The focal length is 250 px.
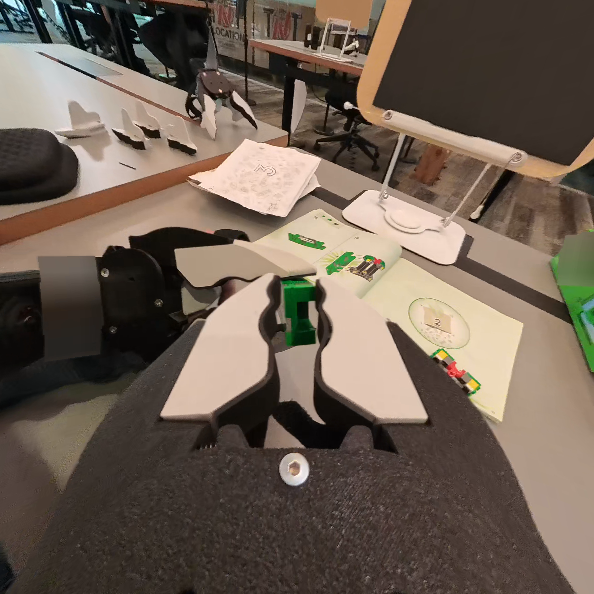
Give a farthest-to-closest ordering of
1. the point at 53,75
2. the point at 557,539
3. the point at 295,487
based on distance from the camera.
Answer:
the point at 53,75
the point at 557,539
the point at 295,487

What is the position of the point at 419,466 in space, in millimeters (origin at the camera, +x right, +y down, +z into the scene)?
(25, 34, 50)

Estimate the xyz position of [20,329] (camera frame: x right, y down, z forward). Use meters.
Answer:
(-0.123, 0.014, 0.111)

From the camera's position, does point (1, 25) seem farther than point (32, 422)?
Yes

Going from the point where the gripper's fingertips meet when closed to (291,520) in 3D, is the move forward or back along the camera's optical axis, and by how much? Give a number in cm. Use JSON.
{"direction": "back", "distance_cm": 10.0}

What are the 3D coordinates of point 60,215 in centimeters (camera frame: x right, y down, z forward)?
(-35.3, -12.1, 37.1)

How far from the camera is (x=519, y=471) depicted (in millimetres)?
239

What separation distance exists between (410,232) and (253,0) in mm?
5231

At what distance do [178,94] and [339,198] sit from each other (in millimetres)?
674

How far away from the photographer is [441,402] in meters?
0.066

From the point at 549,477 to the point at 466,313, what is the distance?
0.195m

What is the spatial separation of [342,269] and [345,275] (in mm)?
16

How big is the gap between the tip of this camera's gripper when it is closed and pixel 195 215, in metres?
0.368

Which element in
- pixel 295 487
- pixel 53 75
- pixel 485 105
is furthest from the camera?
pixel 53 75

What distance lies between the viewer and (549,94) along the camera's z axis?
0.309m

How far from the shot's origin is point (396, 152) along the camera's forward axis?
457mm

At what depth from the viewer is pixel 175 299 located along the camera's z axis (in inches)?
6.97

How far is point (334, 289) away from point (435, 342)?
27.1 centimetres

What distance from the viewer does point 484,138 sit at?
353mm

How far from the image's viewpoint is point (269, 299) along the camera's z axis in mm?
106

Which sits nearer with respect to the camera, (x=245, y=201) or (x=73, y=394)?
(x=73, y=394)

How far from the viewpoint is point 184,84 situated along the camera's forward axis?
2847 mm

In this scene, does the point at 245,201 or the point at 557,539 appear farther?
the point at 245,201

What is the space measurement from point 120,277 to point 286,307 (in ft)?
0.393

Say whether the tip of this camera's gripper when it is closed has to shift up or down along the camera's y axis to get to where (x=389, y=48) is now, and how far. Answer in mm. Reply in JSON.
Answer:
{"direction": "up", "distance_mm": 364}

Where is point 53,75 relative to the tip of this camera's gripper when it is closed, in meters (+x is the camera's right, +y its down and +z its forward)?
(-0.741, -0.664, 0.613)

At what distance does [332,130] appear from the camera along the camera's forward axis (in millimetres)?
2989
